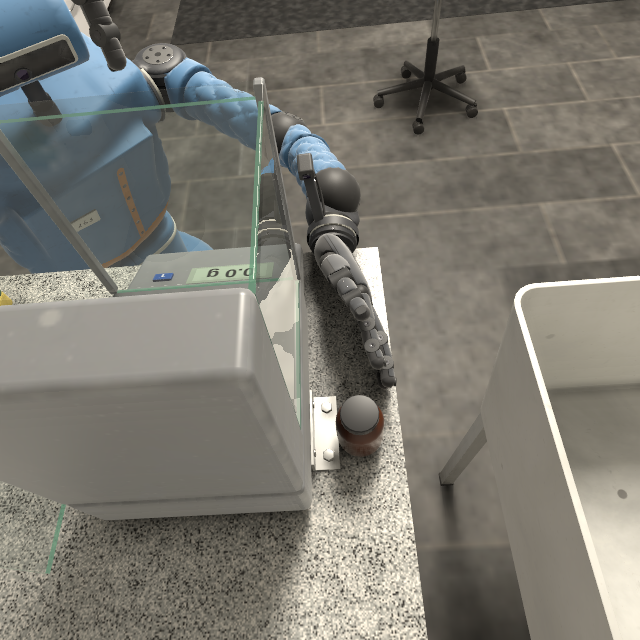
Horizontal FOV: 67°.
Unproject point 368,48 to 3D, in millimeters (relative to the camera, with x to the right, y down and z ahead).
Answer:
(251, -1406, 2497)

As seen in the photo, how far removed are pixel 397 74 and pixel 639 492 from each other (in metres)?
2.166

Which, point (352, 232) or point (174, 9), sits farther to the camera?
point (174, 9)

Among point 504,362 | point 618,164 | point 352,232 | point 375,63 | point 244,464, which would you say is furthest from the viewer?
point 375,63

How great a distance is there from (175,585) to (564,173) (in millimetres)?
2022

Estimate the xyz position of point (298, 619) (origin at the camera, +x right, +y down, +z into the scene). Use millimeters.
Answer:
(-19, 266, 428)

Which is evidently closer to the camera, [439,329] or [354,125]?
[439,329]

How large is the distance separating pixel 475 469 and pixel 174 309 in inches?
51.12

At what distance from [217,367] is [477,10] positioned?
3.054 metres

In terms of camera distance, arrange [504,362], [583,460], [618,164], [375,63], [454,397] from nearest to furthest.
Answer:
[504,362]
[583,460]
[454,397]
[618,164]
[375,63]

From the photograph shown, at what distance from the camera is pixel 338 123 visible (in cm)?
219.7

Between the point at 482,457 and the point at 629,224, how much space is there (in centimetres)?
107.3

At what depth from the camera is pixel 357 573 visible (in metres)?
0.443

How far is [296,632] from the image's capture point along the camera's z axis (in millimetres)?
423

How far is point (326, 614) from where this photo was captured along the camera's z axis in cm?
42.8

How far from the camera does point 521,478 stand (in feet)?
2.214

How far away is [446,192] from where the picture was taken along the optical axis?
1.918 metres

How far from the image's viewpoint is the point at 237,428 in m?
0.261

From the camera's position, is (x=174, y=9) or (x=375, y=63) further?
(x=174, y=9)

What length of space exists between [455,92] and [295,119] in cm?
154.8

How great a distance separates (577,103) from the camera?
2139 mm

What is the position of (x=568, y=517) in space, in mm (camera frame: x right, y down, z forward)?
(265, 210, 514)

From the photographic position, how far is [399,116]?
218.9cm
